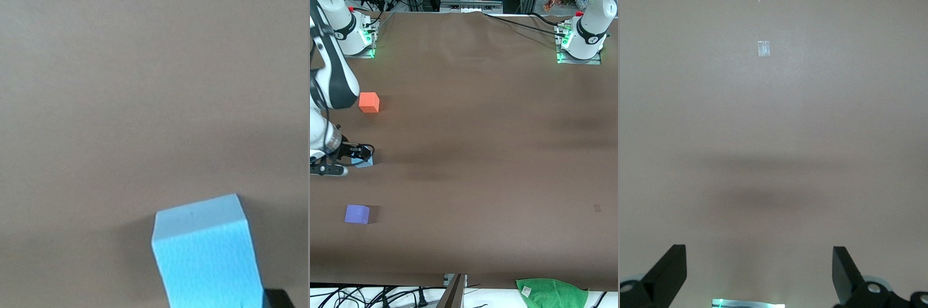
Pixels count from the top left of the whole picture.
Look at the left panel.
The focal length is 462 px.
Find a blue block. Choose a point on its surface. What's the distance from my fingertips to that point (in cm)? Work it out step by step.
Where the fingertips would meet: at (132, 299), depth ≈ 16.4 cm
Blue block: at (207, 263), depth ≈ 27.8 cm
Ahead = object depth - fingertip depth = 27.8 - 16.4 = 11.4 cm
Right of the fingertips ≈ 3.8 cm
Down from the fingertips ≈ 2.0 cm
Total distance = √(ahead² + right² + down²) = √(11.4² + 3.8² + 2.0²) = 12.2 cm
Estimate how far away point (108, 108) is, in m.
0.326
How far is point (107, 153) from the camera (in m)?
0.330
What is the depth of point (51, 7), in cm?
31.7
